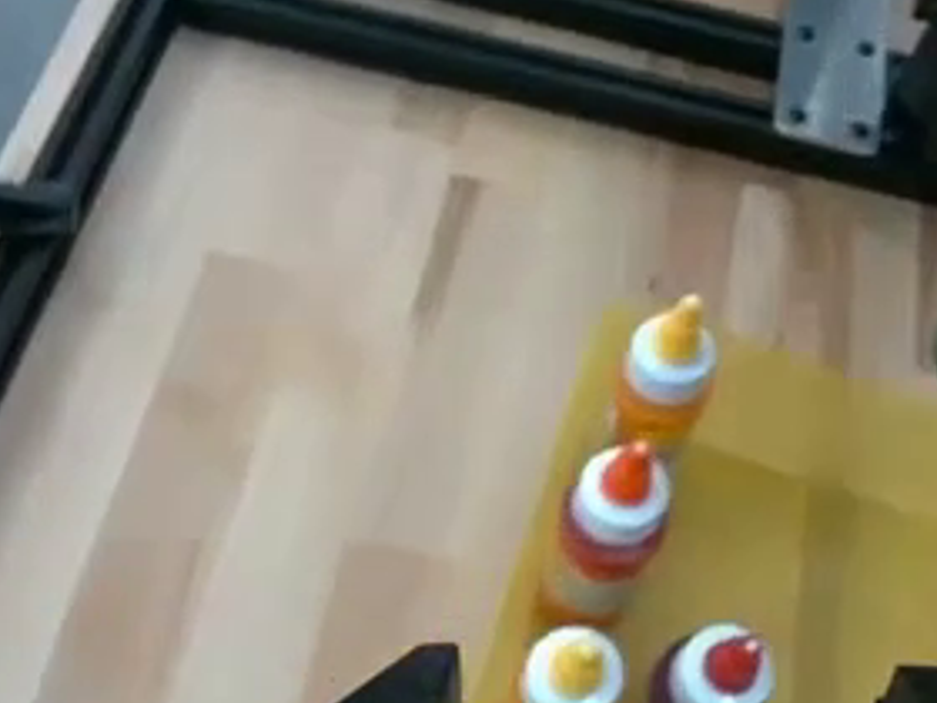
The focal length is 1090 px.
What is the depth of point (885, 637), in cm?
42.5
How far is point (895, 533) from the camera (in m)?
0.45
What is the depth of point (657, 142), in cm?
51.0
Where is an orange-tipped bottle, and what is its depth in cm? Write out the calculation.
Location: (617, 503)
Endpoints: (559, 522), (656, 547)
Size in the image = √((656 - 559)² + (547 - 522)²) = 100 px
Actual size ≈ 3.1 cm
Distance = focal length · actual size / size in the image = 1090 · 3.1 / 100 = 33.8 cm
